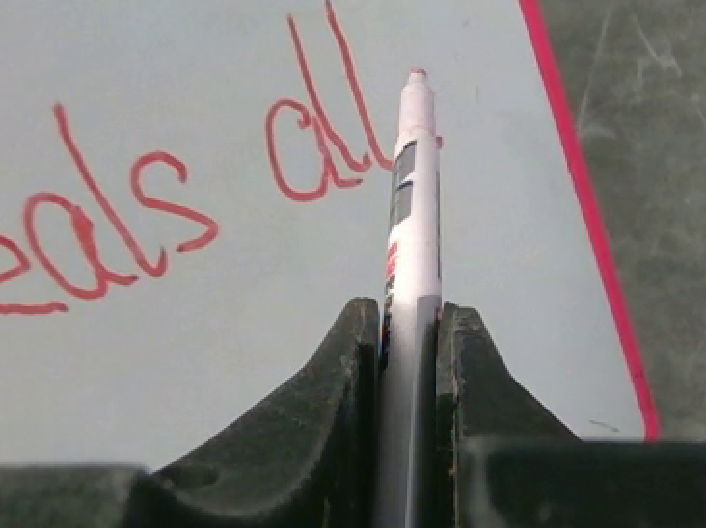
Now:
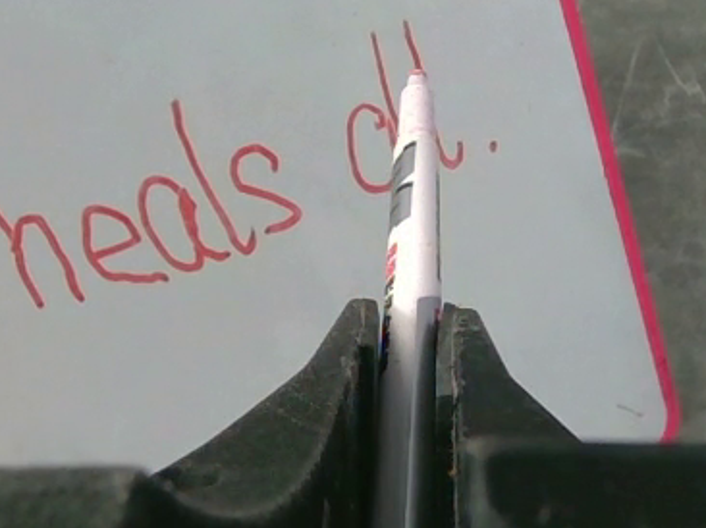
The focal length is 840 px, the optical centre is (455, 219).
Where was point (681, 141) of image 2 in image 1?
[655, 120]
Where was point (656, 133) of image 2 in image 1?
[629, 112]
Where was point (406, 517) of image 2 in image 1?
on the gripper
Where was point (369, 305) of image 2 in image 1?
on the gripper
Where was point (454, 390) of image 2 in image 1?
on the gripper
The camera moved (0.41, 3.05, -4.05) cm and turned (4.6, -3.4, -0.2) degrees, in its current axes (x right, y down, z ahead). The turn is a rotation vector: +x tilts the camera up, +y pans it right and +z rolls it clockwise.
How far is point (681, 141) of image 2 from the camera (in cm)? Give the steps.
In image 1: (655, 120)
Lens distortion: small
Without the rotation = (655, 120) rotated by (-4.6, 3.4, 0.2) degrees = (707, 188)
Disparity in y = 188 - 141 = 47 px
Pixels from centre = 188 - 219 = -31 px
Depth = (focal length * move down - pixels from centre * move ahead) / disparity = (840 * 3.05 - (-31) * (-4.05)) / 47 = (2562 - 125.55) / 47 = 2436.45 / 47 = 51.8 cm
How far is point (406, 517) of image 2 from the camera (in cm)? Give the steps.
In image 1: it moves with the camera, so can't triangulate
Estimated depth ~ 10.3 cm
